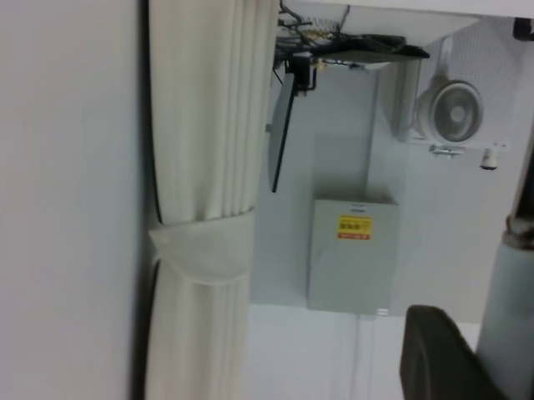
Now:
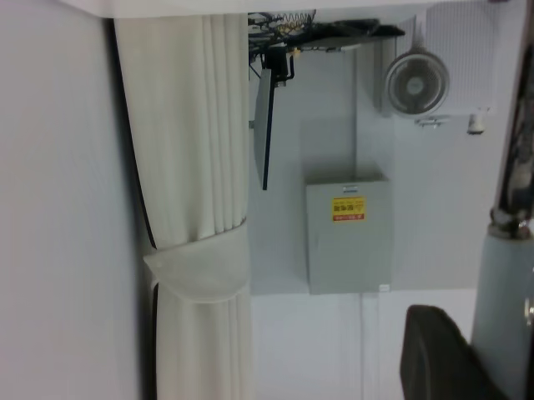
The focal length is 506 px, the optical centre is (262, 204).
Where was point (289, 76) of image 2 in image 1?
[310, 87]
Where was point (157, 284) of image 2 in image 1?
[159, 260]
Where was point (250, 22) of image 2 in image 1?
[280, 23]
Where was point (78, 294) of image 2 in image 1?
[83, 249]
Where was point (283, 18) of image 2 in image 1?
[312, 23]
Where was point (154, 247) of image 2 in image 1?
[160, 223]
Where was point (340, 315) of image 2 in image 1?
[333, 334]
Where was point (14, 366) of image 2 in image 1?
[13, 299]
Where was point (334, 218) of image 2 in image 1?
[339, 235]
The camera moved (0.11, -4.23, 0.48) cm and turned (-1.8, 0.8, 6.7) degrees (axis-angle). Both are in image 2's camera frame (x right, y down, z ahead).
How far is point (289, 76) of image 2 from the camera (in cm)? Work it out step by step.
Match in image 1: (310, 87)
Lens distortion: small
Without the rotation = (310, 87) rotated by (1.8, -0.8, -6.7) degrees = (288, 66)
Disparity in y = 66 - 76 = -10 px
Pixels from centre = 66 - 204 = -138 px
Depth = (focal length * move down - pixels from centre * move ahead) / disparity = (506 * (-4.23) - (-138) * 0.48) / (-10) = (-2140.38 - (-66.24)) / (-10) = -2074.14 / (-10) = 207.4 cm
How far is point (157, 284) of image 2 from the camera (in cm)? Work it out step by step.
Match in image 1: (159, 260)
Lens distortion: small
Without the rotation = (159, 260) rotated by (1.8, -0.8, -6.7) degrees = (158, 256)
Disparity in y = 256 - 284 = -28 px
Pixels from centre = 256 - 204 = 52 px
Depth = (focal length * move down - pixels from centre * move ahead) / disparity = (506 * (-4.23) - 52 * 0.48) / (-28) = (-2140.38 - 24.96) / (-28) = -2165.34 / (-28) = 77.3 cm
